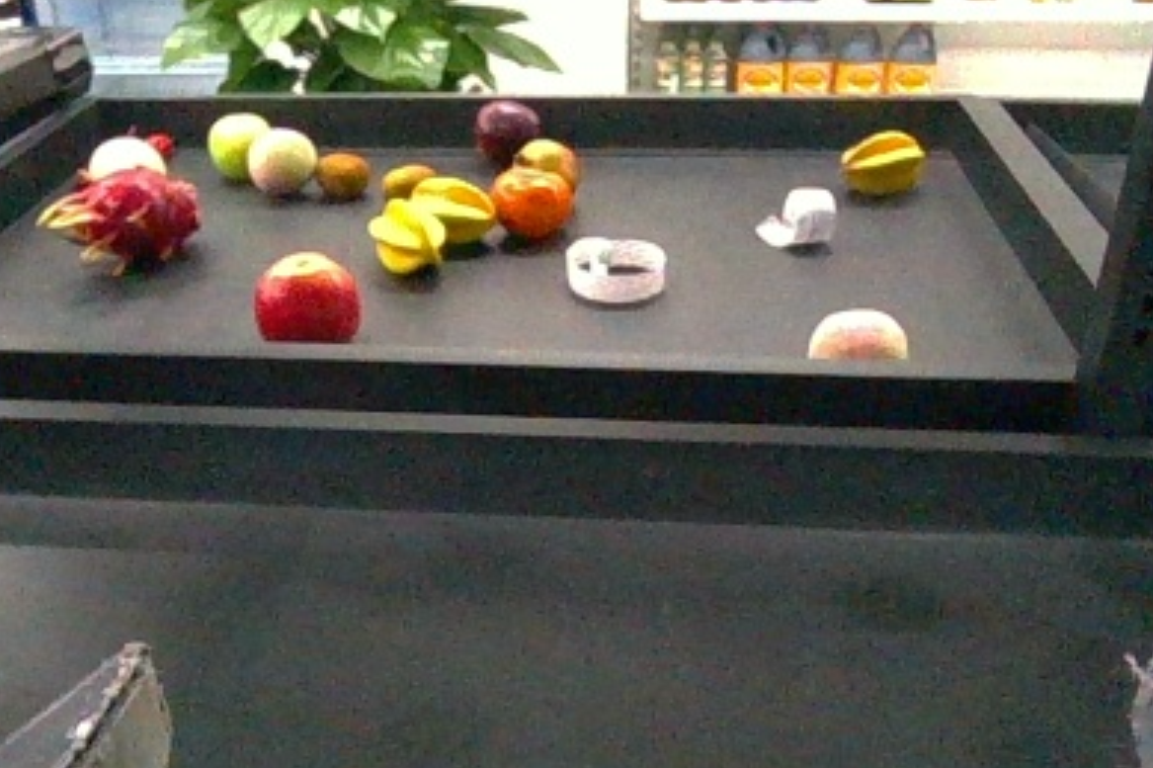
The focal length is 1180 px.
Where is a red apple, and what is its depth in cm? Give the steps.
Pixel: (306, 298)
Endpoints: (256, 298), (360, 298)
Size in the image = 360 - 256 = 104 px
Real size: about 9.3 cm
Depth = focal length * real size / size in the image = 1180 * 9.3 / 104 = 105.5 cm
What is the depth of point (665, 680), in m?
0.70
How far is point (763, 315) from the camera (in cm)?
112.7
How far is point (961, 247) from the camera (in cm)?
124.7
